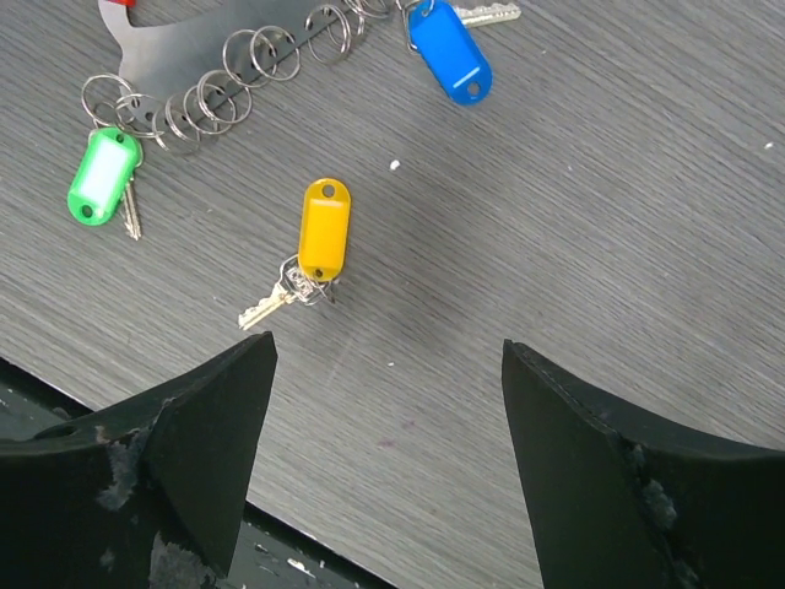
Which direction, right or left as seen by the camera, moves the blue-tagged key located at (439, 37) horizontally farther from the green-tagged key located at (113, 153)?
[a] right [b] left

a

Suppose someone rolled the blue-tagged key located at (439, 37) directly at the green-tagged key located at (113, 153). Would it head toward the right or left of the photo?
[a] right [b] left

b

If the image were displayed upside down on a monitor, which of the green-tagged key located at (113, 153) or the blue-tagged key located at (439, 37) would a viewer see further down the screen?
[a] the green-tagged key [b] the blue-tagged key

b

